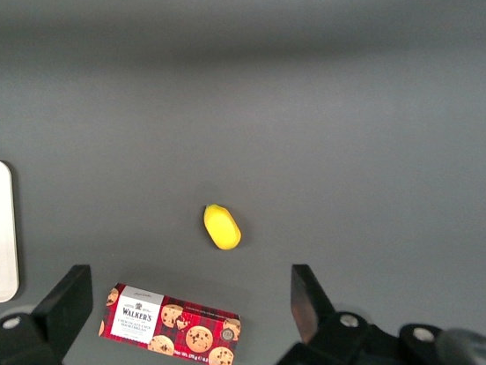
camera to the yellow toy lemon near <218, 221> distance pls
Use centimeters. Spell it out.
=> fifty-six centimetres
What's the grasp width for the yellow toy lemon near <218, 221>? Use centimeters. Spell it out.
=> four centimetres
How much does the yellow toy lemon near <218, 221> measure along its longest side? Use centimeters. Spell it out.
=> eight centimetres
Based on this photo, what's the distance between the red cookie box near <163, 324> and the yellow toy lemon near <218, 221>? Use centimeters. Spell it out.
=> nineteen centimetres
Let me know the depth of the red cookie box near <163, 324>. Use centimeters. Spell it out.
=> fifty-six centimetres
